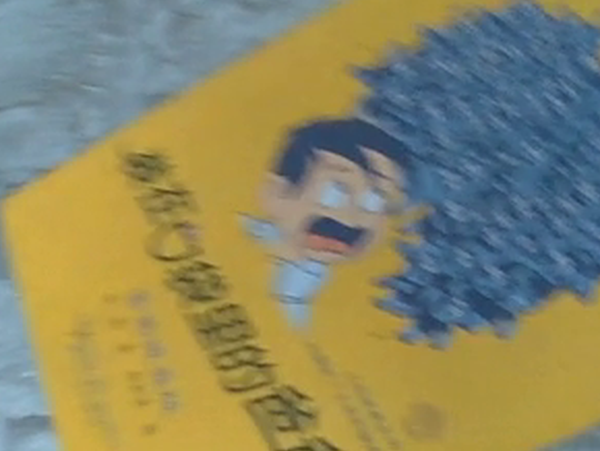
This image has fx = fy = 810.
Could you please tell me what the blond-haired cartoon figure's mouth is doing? It's wide open, but the hair is dark.
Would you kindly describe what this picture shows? A blurry, tilted view of a yellow book cover with a dark-haired cartoon figure, its mouth wide open, beside a large spiky blue shape and dark Chinese lettering, lying on a greyish surface.
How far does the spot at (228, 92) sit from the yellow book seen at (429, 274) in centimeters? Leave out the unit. 8.8
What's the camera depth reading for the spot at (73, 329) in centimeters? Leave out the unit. 25.0
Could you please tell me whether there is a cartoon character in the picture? Yes, there is a cartoon character in the picture.
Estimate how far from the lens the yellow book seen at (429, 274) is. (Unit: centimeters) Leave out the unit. 22.2
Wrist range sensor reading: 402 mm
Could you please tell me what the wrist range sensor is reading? The wrist range sensor is reading 402 mm.
